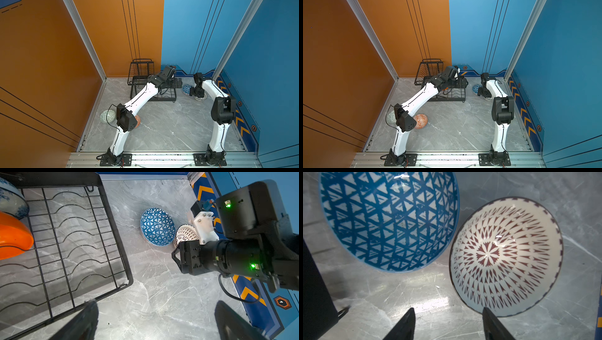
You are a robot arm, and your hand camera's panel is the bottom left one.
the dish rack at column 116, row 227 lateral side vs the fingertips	Left
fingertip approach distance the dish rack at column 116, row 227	217 millimetres
